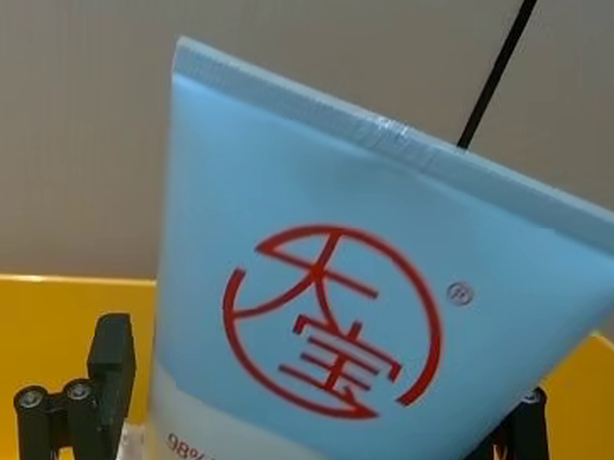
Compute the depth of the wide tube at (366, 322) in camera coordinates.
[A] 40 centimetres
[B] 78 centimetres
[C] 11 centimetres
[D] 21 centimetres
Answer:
[C]
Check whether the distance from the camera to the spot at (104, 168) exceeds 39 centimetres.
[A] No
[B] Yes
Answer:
[A]
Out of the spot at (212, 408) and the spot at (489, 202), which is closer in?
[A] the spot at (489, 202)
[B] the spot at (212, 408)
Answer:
[A]
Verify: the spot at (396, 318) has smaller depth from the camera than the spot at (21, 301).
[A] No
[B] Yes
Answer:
[B]
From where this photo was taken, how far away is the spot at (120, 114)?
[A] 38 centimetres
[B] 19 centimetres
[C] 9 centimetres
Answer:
[B]
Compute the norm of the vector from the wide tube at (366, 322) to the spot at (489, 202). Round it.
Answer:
3 centimetres
